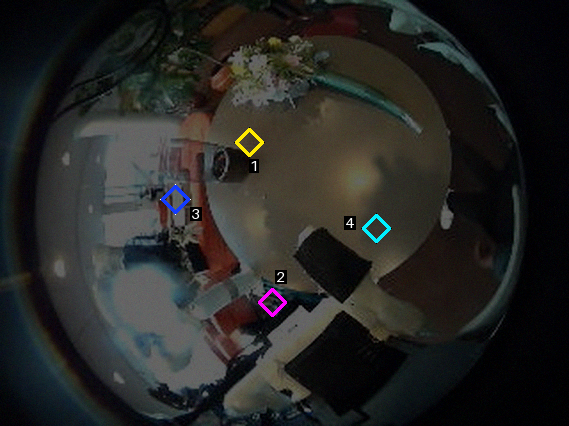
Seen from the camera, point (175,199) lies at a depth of 1998 mm.
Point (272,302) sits 557 mm from the camera.
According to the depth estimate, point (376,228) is 244 mm from the camera.
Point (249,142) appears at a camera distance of 424 mm.
